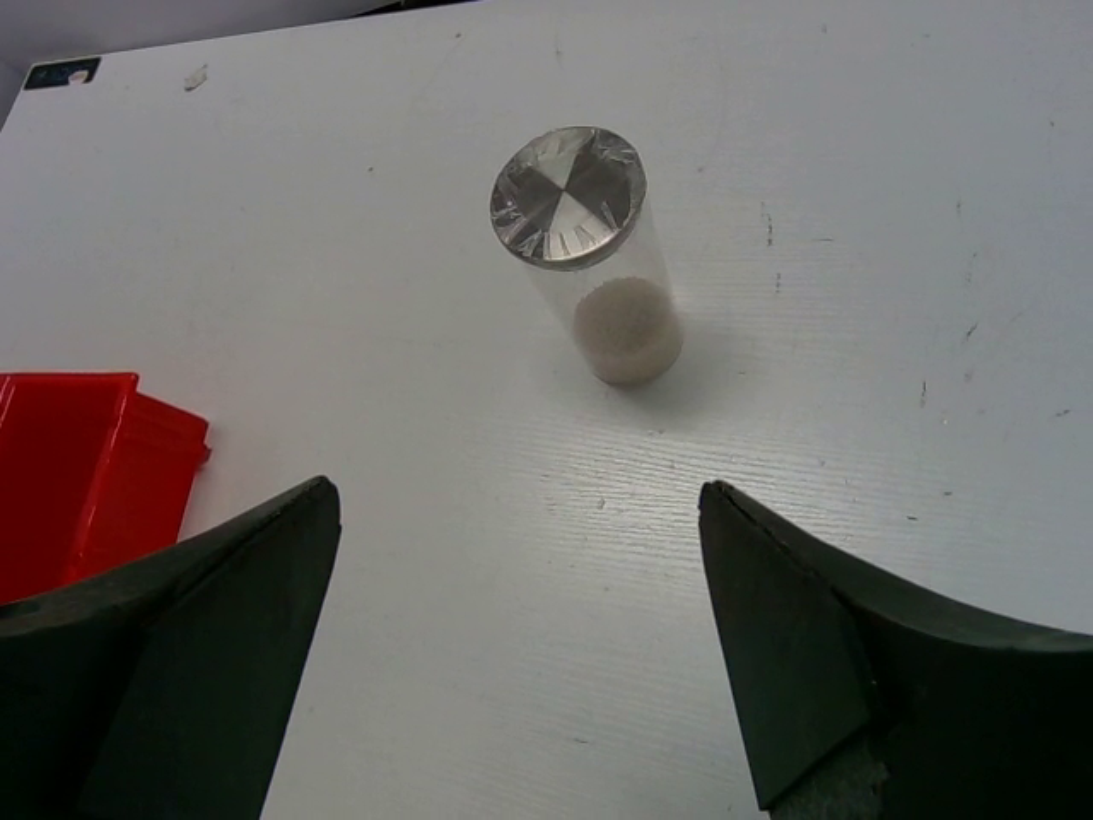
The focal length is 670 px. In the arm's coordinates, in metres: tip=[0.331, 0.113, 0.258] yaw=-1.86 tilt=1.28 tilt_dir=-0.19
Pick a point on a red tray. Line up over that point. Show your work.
Red tray: at (105, 520)
Where the gripper would land: (673, 606)
Gap right in the picture: about -0.343 m
Gap up in the picture: about 0.052 m
Picture right, in the arm's axes = (cos(yaw), sin(yaw)) = (cos(-1.86), sin(-1.86)) = (-0.285, -0.958)
Picture up, in the arm's axes = (-sin(yaw), cos(yaw)) = (0.958, -0.285)
Move = gap right * picture right + gap up * picture up = -0.343 * (-0.285, -0.958) + 0.052 * (0.958, -0.285) = (0.148, 0.314) m
Target = tip + move = (0.331, 0.113) + (0.148, 0.314) = (0.479, 0.427) m
Length of the move = sqrt(0.148^2 + 0.314^2) = 0.347 m
Lined up before moving (within 0.02 m)? 0.347 >= 0.02, so no
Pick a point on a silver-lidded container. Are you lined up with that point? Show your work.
Silver-lidded container: at (571, 214)
Where the gripper would land: (673, 606)
Gap right in the picture: about -0.011 m
Gap up in the picture: about 0.144 m
Picture right, in the arm's axes = (cos(yaw), sin(yaw)) = (cos(-1.86), sin(-1.86)) = (-0.285, -0.958)
Picture up, in the arm's axes = (-sin(yaw), cos(yaw)) = (0.958, -0.285)
Move = gap right * picture right + gap up * picture up = -0.011 * (-0.285, -0.958) + 0.144 * (0.958, -0.285) = (0.141, -0.031) m
Target = tip + move = (0.331, 0.113) + (0.141, -0.031) = (0.472, 0.082) m
Length of the move = sqrt(0.141^2 + (-0.031)^2) = 0.144 m
Lined up (within 0.02 m)? 0.144 >= 0.02, so no
